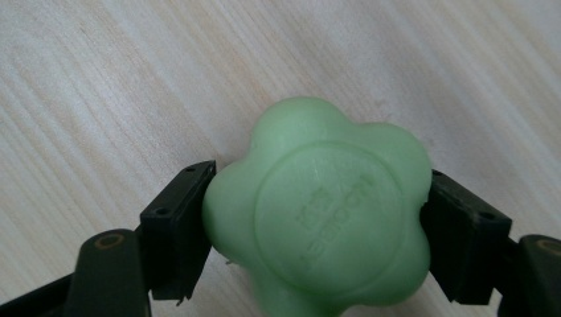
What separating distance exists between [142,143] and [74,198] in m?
0.033

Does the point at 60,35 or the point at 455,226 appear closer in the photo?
the point at 455,226

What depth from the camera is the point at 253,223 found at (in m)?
0.069

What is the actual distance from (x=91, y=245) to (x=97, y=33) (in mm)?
81

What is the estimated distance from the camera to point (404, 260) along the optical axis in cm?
6.8

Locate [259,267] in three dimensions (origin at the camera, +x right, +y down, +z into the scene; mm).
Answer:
(-5, 27, 71)

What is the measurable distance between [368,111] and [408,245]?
5.3 cm

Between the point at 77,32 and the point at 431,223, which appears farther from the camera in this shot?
the point at 77,32

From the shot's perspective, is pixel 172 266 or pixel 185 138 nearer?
pixel 172 266

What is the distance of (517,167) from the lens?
0.354 ft

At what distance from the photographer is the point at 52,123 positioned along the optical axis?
10.5 cm

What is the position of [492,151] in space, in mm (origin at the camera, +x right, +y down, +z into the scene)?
(81, -3, 108)

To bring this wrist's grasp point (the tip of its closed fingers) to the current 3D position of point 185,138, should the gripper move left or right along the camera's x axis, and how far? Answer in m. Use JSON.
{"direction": "left", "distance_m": 0.044}

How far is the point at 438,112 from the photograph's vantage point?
0.349ft

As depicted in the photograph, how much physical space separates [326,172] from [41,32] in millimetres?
115

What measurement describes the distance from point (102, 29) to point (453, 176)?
141 millimetres

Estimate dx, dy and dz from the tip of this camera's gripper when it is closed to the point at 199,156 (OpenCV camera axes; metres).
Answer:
(-0.039, -0.009, -0.006)

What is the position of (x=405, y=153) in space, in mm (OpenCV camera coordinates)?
(32, -1, 72)

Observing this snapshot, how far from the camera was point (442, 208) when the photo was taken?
0.244 feet

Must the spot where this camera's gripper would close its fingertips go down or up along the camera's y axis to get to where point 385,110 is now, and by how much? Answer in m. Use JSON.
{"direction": "up", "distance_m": 0.026}

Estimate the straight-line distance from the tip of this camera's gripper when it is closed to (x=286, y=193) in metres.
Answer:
0.046

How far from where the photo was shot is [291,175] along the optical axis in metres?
0.066

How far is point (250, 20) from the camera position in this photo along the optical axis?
0.341ft

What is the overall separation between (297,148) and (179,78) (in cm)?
6.2

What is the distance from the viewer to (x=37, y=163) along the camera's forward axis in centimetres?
10.6
